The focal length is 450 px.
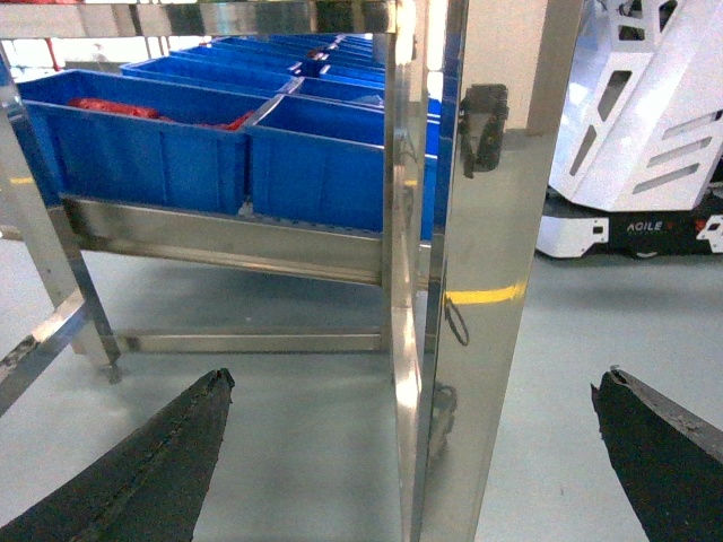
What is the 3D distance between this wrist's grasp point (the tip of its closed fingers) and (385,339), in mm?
815

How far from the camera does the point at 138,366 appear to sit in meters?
0.939

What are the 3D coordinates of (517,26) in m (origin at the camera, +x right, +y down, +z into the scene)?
(0.048, -0.082, 0.144)

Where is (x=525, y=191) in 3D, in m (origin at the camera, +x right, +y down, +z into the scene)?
(0.062, -0.035, 0.177)

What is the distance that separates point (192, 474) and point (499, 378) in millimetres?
177

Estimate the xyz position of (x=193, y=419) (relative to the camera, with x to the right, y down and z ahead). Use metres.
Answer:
(-0.032, 0.025, 0.082)

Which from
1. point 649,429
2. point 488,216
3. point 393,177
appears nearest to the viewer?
point 649,429

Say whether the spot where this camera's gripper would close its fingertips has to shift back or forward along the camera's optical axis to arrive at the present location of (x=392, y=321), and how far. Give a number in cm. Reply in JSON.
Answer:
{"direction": "forward", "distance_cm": 69.0}

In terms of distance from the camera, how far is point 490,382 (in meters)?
0.230

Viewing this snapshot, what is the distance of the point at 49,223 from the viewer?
71.7 cm

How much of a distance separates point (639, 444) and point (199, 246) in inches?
34.57

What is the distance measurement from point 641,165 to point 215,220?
1101 mm

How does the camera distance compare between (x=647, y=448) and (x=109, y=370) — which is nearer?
(x=647, y=448)

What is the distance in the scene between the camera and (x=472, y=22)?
143mm

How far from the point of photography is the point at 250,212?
0.898 meters

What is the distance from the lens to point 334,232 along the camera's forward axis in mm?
871

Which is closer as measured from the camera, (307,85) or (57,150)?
(57,150)

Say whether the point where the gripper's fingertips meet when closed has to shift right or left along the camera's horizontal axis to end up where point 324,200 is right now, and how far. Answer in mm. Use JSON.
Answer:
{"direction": "left", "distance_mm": 94}

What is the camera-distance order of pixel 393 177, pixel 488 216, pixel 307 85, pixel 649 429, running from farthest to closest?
pixel 307 85 → pixel 393 177 → pixel 488 216 → pixel 649 429

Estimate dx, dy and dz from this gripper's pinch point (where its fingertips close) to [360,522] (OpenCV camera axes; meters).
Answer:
(-0.020, 0.335, 0.563)

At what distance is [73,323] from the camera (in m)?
0.761

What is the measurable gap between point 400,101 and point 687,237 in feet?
3.513

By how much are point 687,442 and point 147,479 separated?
0.089m

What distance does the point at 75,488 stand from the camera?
0.212 feet

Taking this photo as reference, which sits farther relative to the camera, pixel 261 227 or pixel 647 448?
pixel 261 227

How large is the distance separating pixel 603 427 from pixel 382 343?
832 millimetres

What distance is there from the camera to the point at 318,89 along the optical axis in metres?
1.388
